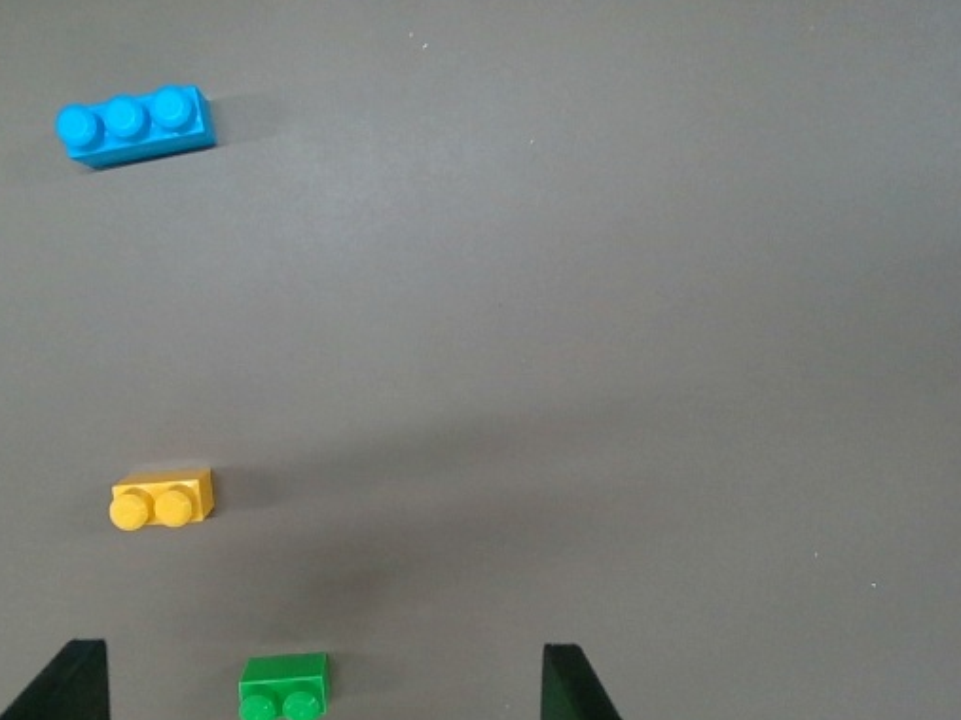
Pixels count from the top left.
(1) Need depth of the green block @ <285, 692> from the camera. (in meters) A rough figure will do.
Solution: 0.53 m
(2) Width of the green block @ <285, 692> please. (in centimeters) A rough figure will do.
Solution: 6 cm
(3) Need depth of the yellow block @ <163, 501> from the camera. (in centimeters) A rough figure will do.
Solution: 51 cm
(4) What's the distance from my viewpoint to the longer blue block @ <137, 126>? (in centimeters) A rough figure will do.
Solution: 48 cm
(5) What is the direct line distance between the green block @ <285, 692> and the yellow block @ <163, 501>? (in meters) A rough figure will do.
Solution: 0.17 m
